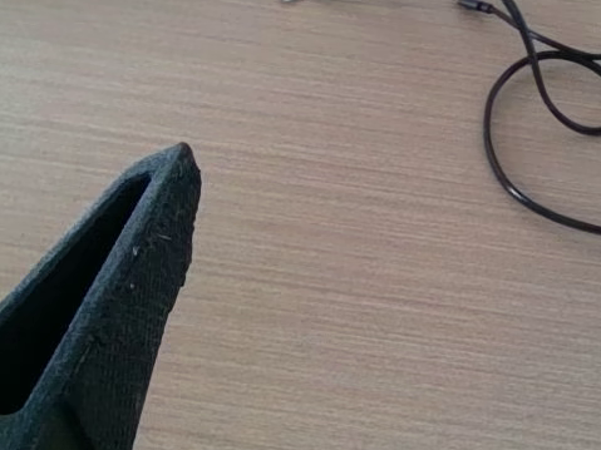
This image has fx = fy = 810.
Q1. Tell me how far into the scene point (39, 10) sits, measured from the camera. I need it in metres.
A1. ~0.461 metres

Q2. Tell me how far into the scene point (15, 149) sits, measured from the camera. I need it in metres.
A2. ~0.393 metres

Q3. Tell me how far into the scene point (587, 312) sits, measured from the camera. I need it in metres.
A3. ~0.325 metres

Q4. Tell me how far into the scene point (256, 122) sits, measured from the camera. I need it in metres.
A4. ~0.402 metres

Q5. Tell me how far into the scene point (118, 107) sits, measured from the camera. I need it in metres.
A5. ~0.410 metres

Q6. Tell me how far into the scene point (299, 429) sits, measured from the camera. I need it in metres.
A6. ~0.298 metres

